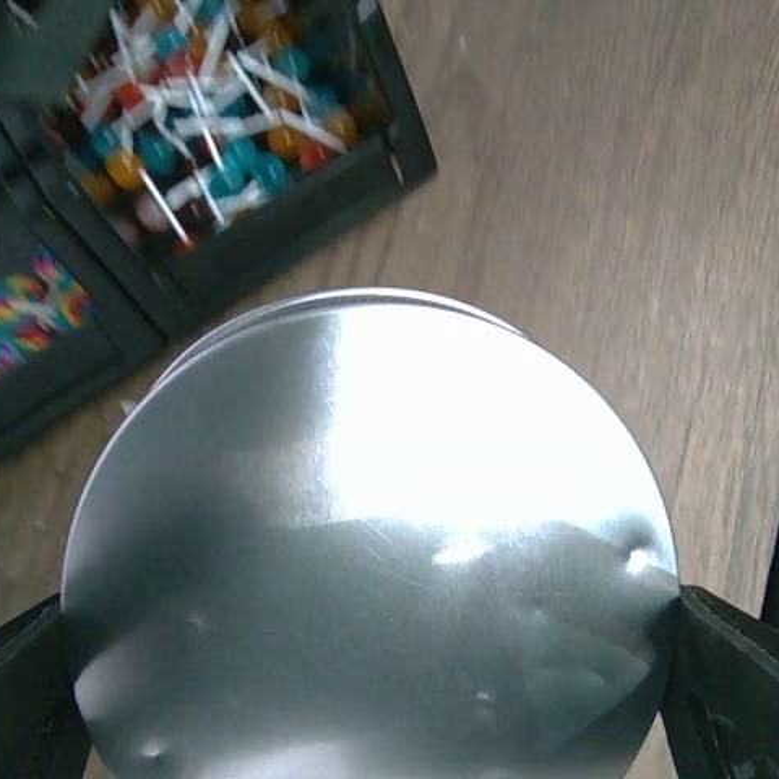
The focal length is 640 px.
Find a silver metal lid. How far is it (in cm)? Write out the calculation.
Pixel: (372, 542)
Edge pixels: (72, 534), (671, 534)
Size in the image = 671 - 72 = 599 px
Physical size ~ 7.8 cm
Depth = focal length * physical size / size in the image = 640 * 7.8 / 599 = 8.3 cm
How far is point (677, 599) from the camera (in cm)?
8.7
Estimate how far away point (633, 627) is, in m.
0.084
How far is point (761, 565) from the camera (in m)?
0.243
